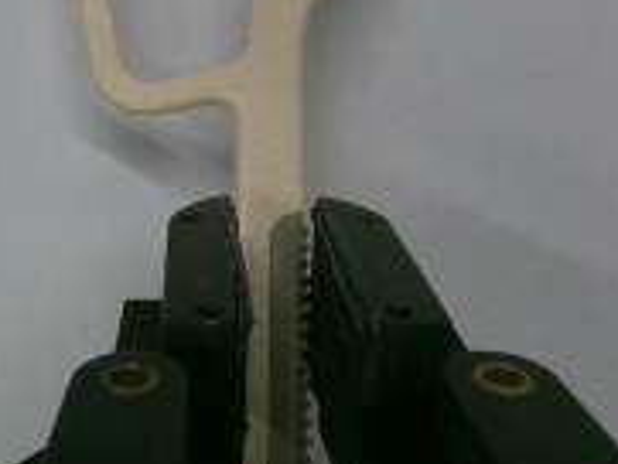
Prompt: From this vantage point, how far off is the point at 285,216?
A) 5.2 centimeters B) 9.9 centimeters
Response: B)

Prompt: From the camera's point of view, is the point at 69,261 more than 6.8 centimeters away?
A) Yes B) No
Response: A)

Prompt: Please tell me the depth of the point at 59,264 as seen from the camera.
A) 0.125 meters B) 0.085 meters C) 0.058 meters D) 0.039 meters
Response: A)

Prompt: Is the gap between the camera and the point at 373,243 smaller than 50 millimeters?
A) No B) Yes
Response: A)

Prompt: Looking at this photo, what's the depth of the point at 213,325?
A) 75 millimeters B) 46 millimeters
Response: A)

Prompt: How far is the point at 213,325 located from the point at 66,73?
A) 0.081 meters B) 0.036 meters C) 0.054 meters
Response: A)

